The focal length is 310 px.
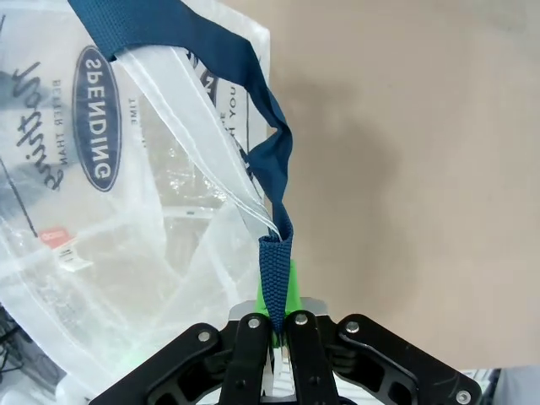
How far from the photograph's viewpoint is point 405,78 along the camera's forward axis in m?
0.312

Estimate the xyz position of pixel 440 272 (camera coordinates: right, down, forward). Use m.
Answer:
(0.226, 0.085, 0.354)

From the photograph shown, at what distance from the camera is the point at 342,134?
339 mm

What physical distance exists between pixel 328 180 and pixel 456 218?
0.177m

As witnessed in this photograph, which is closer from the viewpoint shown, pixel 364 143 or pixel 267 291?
pixel 267 291

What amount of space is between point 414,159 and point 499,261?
20.1 centimetres

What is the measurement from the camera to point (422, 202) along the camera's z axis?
34.1 cm

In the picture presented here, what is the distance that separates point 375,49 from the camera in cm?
30.9

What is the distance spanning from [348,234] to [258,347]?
292 mm

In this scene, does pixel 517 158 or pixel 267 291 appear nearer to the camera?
pixel 267 291

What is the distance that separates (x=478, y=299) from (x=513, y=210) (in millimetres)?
136

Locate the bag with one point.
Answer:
[127,218]

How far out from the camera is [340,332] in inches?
3.70

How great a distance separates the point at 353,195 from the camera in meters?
0.352

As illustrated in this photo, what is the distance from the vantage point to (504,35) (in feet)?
0.882

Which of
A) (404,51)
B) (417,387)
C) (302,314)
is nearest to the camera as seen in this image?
(417,387)

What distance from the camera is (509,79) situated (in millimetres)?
284

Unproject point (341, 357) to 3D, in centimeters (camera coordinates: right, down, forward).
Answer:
(2.4, 5.1, 9.4)
